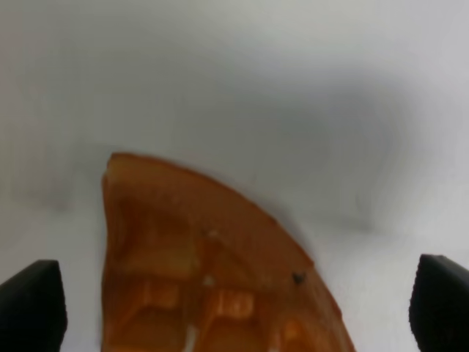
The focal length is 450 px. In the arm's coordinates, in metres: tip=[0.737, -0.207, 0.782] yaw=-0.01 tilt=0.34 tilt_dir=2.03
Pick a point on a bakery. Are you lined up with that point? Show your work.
Bakery: at (213, 272)
Going straight down, the gripper lands at: (245, 287)
Gap right in the image ~ -0.008 m
Gap up in the image ~ 0.005 m
Image right, in the arm's axes = (cos(yaw), sin(yaw)) = (cos(-0.01), sin(-0.01)) = (1.000, -0.010)
Image up, in the arm's axes = (-sin(yaw), cos(yaw)) = (0.010, 1.000)
Move = gap right * image right + gap up * image up = -0.008 * (1.000, -0.010) + 0.005 * (0.010, 1.000) = (-0.008, 0.005) m
Goal = tip + move = (0.737, -0.207) + (-0.008, 0.005) = (0.729, -0.202) m
Distance to move = sqrt((-0.008)**2 + 0.005**2) = 0.009 m
Lined up (within 0.02 m)? 0.009 < 0.02, so yes
